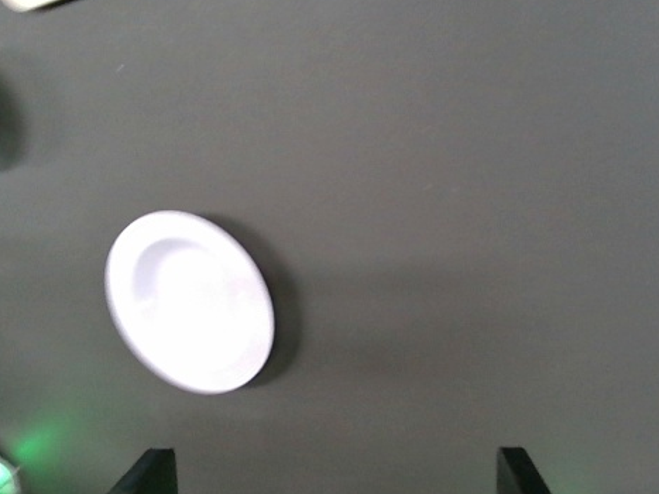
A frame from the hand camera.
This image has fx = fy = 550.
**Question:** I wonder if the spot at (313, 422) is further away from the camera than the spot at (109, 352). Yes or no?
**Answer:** No.

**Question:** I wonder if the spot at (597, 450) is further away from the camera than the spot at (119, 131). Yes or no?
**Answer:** No.

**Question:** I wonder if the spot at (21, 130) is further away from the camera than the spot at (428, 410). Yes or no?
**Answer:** Yes.

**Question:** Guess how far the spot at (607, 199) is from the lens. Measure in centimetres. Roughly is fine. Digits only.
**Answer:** 45

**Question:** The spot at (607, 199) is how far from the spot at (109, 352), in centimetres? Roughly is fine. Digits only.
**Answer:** 64

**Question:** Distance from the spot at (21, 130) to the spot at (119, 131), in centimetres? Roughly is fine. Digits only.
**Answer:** 15

